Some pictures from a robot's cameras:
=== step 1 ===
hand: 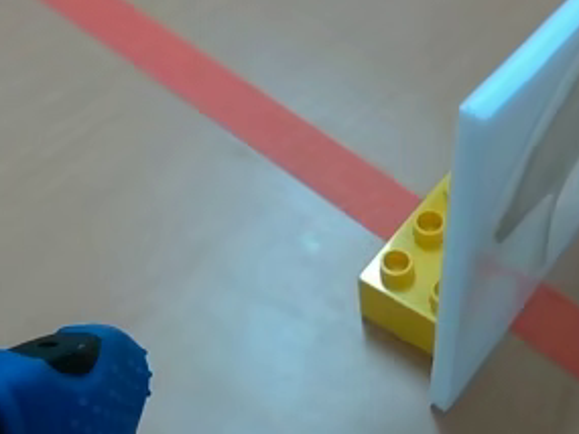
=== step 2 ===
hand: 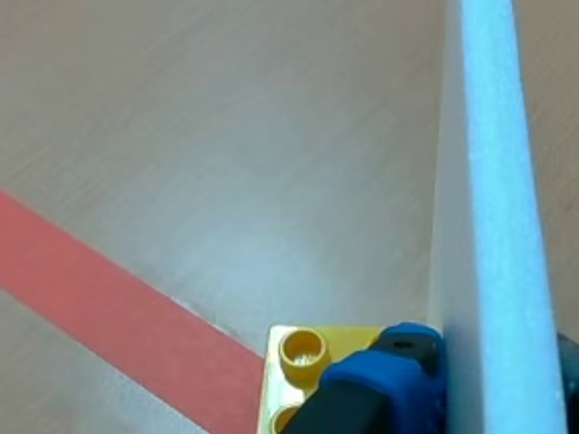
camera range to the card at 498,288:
3.0 in.
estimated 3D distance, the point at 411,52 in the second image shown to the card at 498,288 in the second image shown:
6.1 in.
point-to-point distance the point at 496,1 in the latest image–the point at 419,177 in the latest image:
3.6 in.
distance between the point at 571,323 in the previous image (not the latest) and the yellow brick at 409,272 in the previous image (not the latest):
2.0 in.
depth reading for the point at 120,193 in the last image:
7.9 in.
